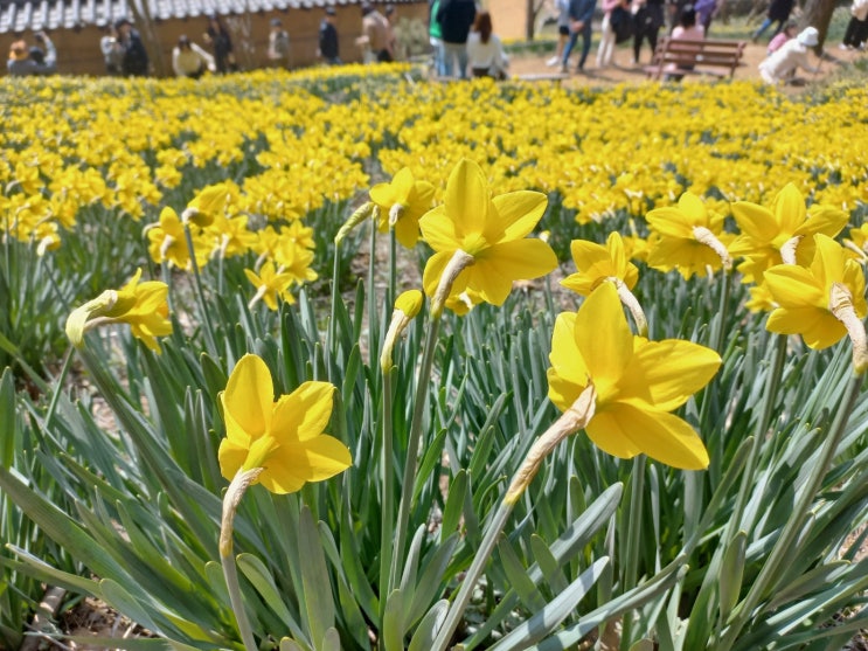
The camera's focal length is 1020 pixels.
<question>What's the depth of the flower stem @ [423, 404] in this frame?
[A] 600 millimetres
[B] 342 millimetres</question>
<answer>[A]</answer>
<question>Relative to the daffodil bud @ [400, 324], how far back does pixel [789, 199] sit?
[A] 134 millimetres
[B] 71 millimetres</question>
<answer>[A]</answer>
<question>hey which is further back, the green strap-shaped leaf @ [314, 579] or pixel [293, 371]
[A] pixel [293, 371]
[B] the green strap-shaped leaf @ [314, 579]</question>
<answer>[A]</answer>
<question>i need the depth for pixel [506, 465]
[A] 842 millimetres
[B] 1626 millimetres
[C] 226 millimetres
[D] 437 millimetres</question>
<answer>[A]</answer>
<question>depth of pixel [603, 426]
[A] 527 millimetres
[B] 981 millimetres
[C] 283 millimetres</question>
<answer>[A]</answer>
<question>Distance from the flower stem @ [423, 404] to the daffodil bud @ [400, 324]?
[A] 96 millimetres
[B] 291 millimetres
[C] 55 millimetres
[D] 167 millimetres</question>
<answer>[C]</answer>
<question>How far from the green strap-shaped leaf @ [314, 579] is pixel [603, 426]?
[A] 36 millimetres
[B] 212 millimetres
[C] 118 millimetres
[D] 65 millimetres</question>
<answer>[B]</answer>
